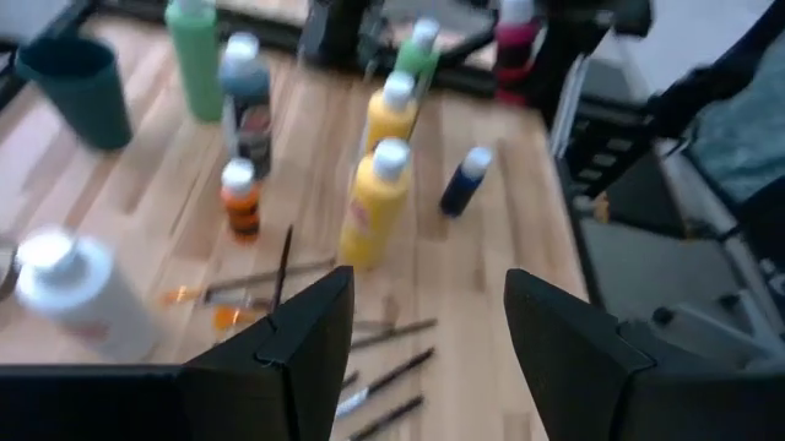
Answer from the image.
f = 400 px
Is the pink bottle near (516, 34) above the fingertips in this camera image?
yes
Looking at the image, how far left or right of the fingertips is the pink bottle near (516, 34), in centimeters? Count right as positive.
+9.4
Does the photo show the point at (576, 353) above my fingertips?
no
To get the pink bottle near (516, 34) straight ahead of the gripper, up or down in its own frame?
up
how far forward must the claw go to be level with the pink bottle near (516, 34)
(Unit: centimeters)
27.9
